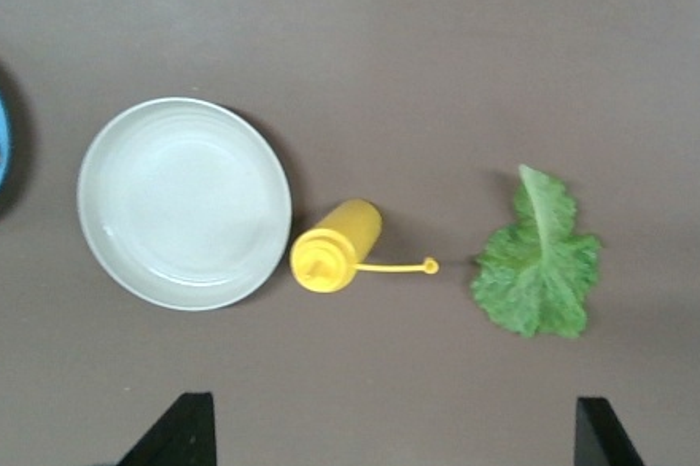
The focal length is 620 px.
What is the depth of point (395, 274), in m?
0.589
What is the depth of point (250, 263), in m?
0.576
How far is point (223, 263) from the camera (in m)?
0.585
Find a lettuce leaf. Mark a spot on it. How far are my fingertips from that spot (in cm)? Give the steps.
Where the fingertips would meet: pixel (401, 411), depth ≈ 16.4 cm
Lettuce leaf: pixel (538, 272), depth ≈ 56.3 cm
Forward = object depth − fingertip depth = 56.3 − 16.4 = 39.9 cm
Right of the fingertips ≈ 9.9 cm
Down from the fingertips ≈ 1.8 cm
Total distance = √(forward² + right² + down²) = √(39.9² + 9.9² + 1.8²) = 41.1 cm
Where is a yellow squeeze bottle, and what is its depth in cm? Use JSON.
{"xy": [330, 252], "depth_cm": 43.3}
